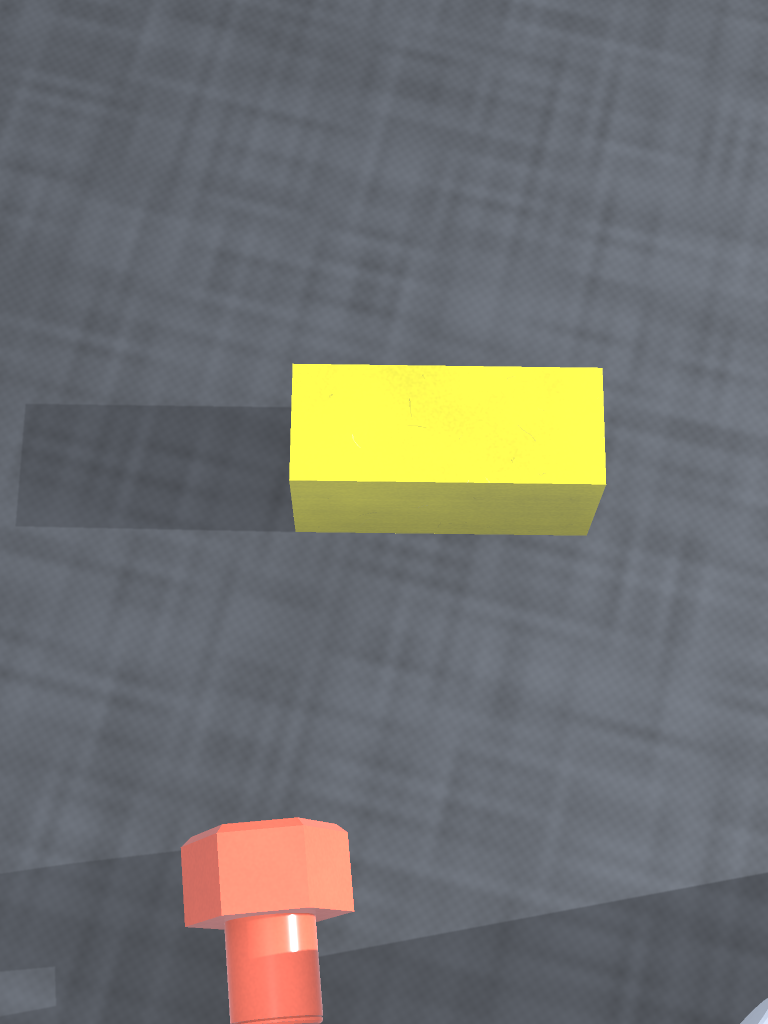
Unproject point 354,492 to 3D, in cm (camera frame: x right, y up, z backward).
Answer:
(-0.7, 0.4, -38.9)

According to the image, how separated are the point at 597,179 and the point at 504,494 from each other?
10.4 cm

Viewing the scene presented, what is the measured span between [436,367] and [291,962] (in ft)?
0.434

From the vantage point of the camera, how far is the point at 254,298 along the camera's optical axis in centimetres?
43.6

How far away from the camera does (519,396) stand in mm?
389

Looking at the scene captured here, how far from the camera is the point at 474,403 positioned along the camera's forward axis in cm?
38.8

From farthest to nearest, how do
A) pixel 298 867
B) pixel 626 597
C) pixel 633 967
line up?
pixel 626 597 → pixel 633 967 → pixel 298 867

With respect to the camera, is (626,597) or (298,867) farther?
(626,597)

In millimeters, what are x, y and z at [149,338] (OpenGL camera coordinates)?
(-58, 43, -432)

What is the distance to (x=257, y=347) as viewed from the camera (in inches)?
17.00

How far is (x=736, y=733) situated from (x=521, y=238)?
13.4 cm

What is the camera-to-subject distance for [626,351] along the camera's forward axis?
0.432 m

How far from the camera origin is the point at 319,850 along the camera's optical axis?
14.42 inches

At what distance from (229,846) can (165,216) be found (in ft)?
0.548

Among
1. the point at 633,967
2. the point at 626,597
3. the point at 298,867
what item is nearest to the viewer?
the point at 298,867

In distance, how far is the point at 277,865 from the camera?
0.360m

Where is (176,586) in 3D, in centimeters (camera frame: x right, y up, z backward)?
(-4.9, -1.8, -41.2)

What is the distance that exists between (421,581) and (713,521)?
0.234 ft

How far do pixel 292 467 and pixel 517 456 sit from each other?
0.049 m

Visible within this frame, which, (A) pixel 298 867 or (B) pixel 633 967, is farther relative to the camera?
(B) pixel 633 967

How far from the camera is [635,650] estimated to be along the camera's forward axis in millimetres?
408

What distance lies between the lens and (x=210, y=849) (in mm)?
364

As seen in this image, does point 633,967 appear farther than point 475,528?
No
